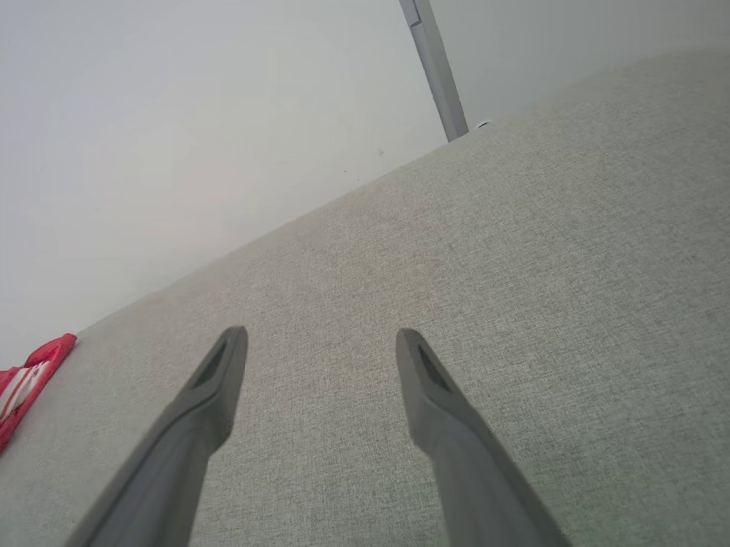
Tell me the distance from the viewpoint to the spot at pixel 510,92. Depth: 61.0 cm.
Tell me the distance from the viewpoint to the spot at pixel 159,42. Depth: 49.4 cm.
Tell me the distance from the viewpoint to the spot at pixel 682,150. Depth: 25.8 cm.
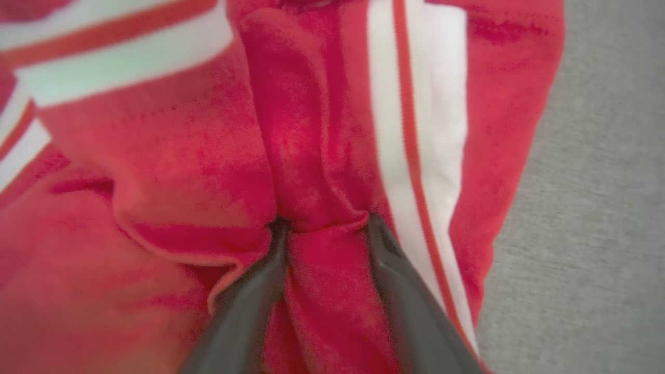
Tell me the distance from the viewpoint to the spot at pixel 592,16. Depth: 9.7 cm.
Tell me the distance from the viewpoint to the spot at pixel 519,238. Depth: 9.1 cm.
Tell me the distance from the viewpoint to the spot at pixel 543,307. Depth: 9.0 cm.
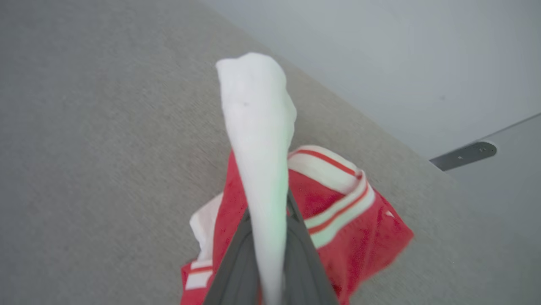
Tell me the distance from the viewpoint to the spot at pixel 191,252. Depth: 18.0 cm.
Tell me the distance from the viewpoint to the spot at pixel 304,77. Depth: 27.5 cm.
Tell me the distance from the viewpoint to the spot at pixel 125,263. Depth: 17.2 cm.
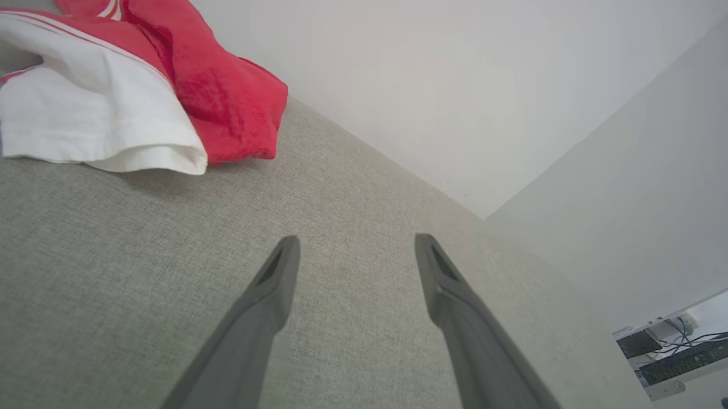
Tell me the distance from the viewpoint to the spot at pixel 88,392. Depth: 11.7 cm.
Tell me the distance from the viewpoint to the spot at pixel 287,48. Depth: 54.0 cm.
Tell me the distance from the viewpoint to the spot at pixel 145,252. Depth: 15.8 cm.
